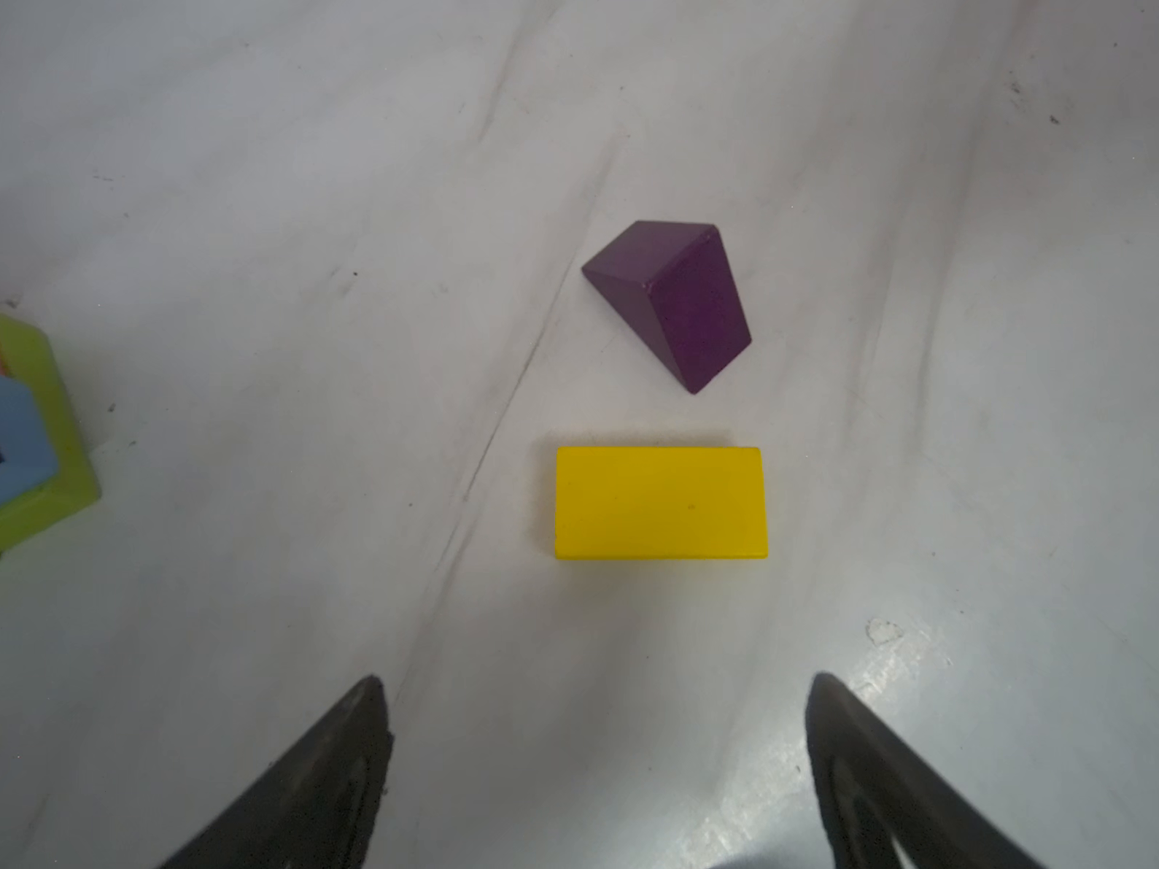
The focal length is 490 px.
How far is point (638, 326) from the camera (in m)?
0.162
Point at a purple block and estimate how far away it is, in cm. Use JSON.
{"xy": [661, 275], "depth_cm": 14.1}
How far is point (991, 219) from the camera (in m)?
0.183
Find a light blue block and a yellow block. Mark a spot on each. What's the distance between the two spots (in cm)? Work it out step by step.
Light blue block: pixel (25, 469), depth ≈ 12.9 cm
Yellow block: pixel (647, 503), depth ≈ 14.1 cm
Difference across the image ≈ 16.6 cm
Depth difference = 14.1 − 12.9 = 1.2 cm
Total distance = √(difference across the image² + depth difference²) = √(16.6² + 1.2²) = 16.6 cm
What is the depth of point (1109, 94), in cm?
19.8
